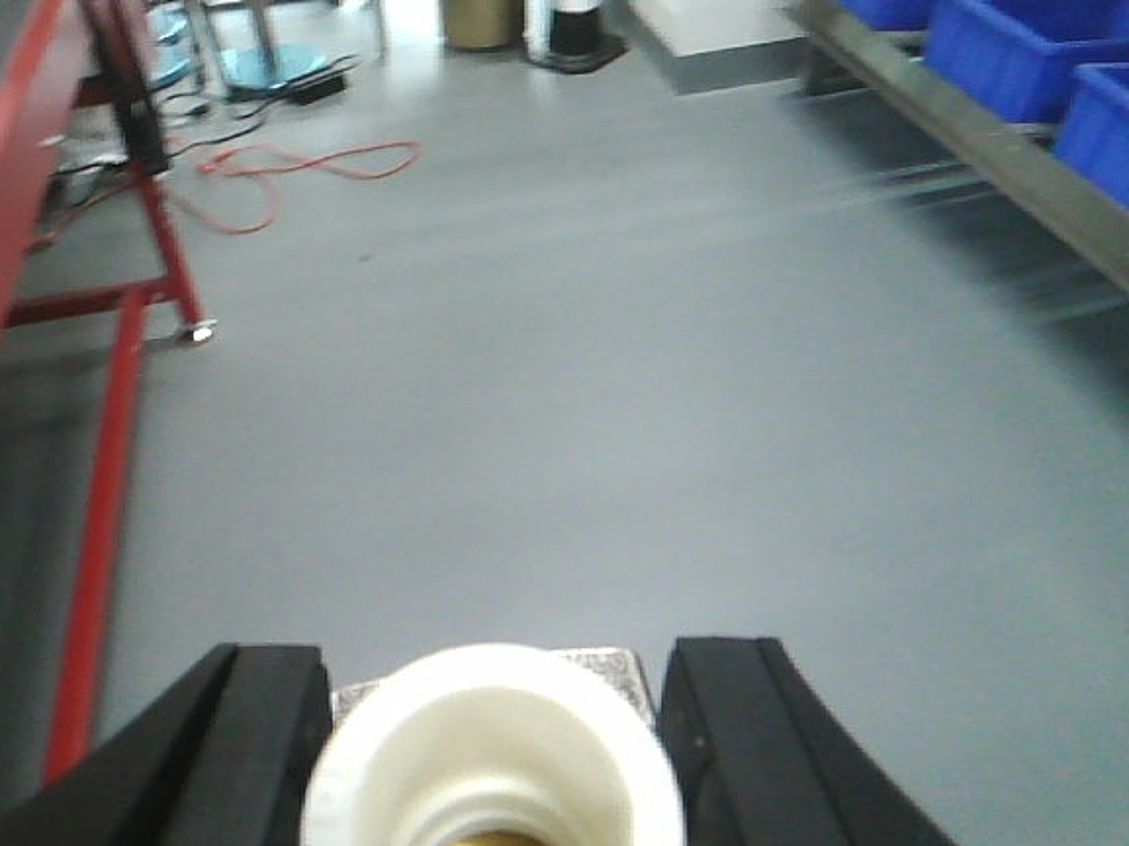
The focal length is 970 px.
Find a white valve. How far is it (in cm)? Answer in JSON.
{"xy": [464, 725], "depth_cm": 12.6}
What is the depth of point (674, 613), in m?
1.426
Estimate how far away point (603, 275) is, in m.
2.023
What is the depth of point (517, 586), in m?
1.479
